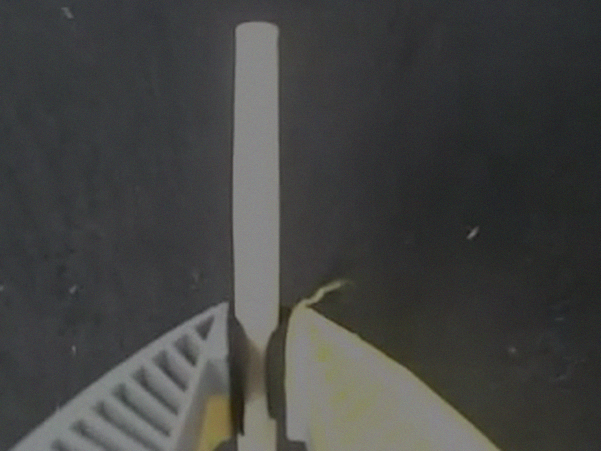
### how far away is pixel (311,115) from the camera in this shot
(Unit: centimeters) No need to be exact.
18 cm

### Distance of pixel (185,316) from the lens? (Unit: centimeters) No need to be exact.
18 cm

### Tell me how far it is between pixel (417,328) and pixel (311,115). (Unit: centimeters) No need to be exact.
5 cm

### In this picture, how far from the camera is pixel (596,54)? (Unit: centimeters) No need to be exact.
18 cm

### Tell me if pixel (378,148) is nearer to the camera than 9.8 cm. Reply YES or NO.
NO

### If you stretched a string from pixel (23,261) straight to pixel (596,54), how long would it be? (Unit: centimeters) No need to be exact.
13 cm

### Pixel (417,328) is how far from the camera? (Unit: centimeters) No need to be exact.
18 cm

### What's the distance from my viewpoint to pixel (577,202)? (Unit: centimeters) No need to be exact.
18 cm

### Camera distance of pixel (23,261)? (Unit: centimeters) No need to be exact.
18 cm

